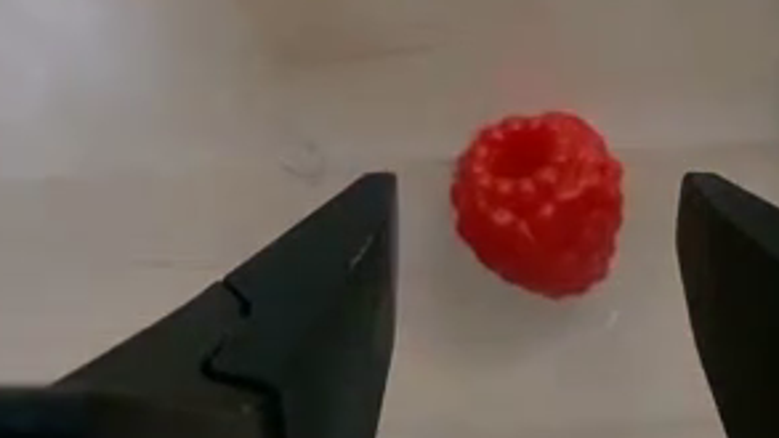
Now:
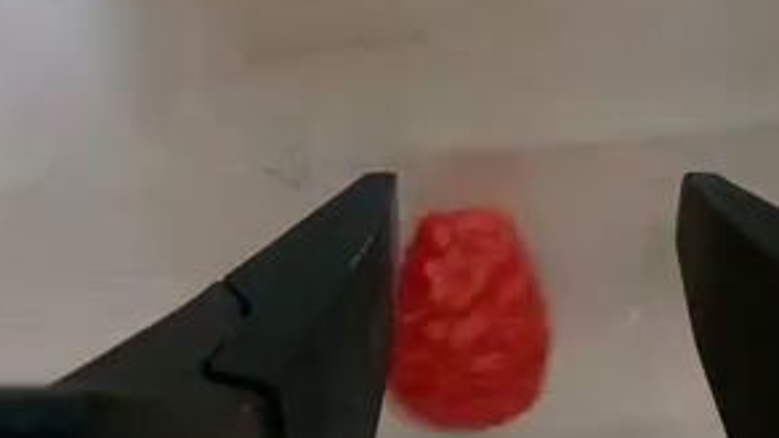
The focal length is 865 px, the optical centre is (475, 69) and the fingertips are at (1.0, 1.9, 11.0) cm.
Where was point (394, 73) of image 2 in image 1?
[403, 81]
